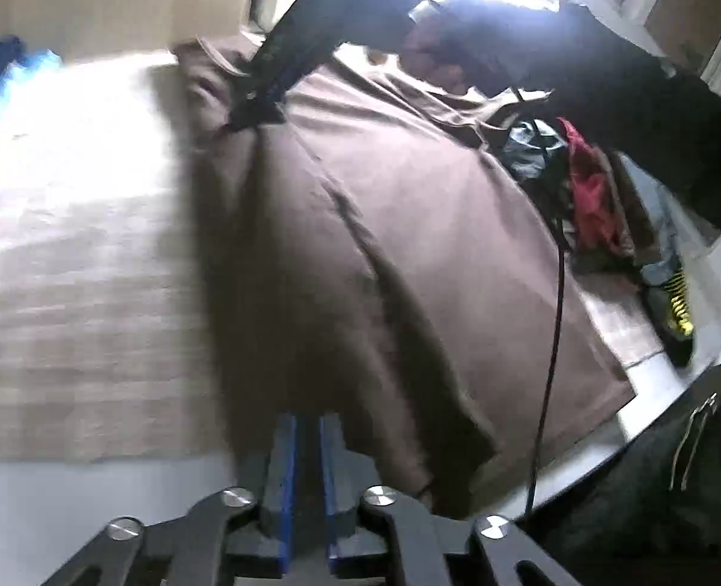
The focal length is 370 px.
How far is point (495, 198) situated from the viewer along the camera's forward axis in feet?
1.171

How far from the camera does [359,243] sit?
22.8 cm

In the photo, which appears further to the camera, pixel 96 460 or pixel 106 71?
pixel 106 71

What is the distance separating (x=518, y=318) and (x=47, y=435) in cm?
31.8

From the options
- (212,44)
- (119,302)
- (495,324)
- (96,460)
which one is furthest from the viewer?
(212,44)

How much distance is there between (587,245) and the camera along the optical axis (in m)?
0.359

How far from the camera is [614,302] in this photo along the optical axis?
37.4cm

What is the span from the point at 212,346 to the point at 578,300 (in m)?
0.317

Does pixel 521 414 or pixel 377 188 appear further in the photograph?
pixel 377 188

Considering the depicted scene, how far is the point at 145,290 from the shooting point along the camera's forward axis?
7.61 inches

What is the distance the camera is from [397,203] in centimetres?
29.1

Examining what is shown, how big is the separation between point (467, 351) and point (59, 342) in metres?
0.250

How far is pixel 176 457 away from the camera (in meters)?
0.150

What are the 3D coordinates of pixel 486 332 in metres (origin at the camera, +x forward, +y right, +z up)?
(0.245, 0.088, -0.026)

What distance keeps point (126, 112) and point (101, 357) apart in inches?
10.78

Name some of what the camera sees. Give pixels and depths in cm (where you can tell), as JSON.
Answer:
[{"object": "brown shirt", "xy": [375, 232]}, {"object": "checked bedspread", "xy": [15, 310], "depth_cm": 15.3}]

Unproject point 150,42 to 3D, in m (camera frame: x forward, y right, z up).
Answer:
(0.387, -0.291, 0.383)

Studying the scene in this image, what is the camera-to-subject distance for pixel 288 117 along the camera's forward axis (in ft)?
1.038
